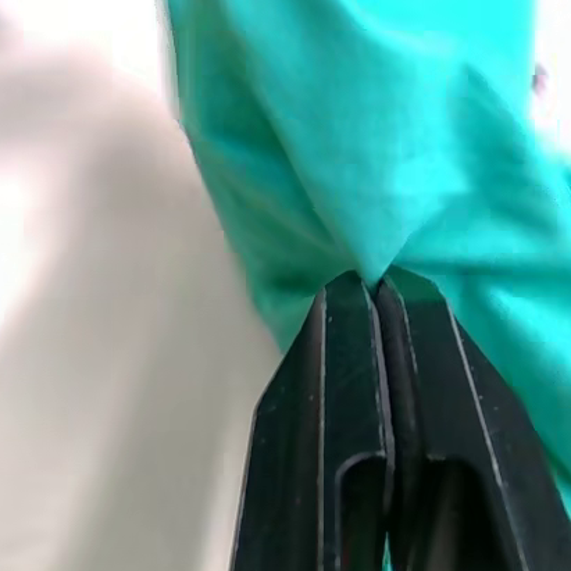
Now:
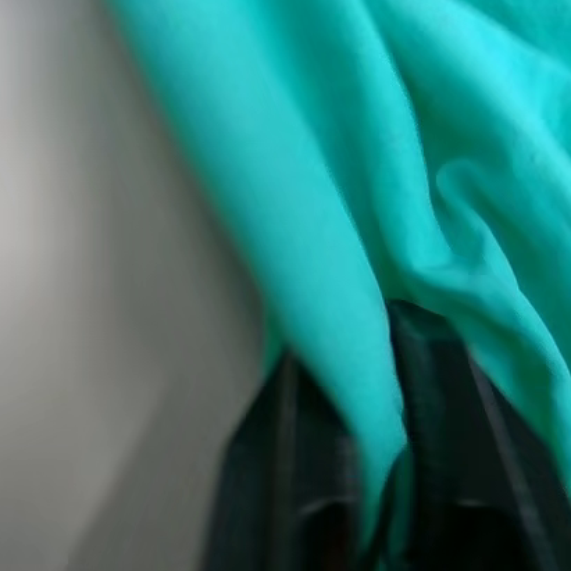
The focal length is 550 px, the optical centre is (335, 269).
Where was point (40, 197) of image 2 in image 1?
out of view
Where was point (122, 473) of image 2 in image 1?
out of view
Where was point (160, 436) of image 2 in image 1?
out of view
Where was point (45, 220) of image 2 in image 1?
out of view
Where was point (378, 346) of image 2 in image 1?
moved
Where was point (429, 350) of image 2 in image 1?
on the gripper
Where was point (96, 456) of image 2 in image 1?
out of view
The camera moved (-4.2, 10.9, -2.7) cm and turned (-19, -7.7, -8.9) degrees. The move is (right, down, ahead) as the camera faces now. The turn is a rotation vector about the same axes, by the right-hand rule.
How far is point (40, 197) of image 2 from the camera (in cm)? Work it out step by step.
In image 1: out of view, so can't triangulate
Estimated depth ≈ 11.7 cm
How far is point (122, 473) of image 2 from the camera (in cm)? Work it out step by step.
In image 1: out of view, so can't triangulate
Estimated depth ≈ 9.6 cm
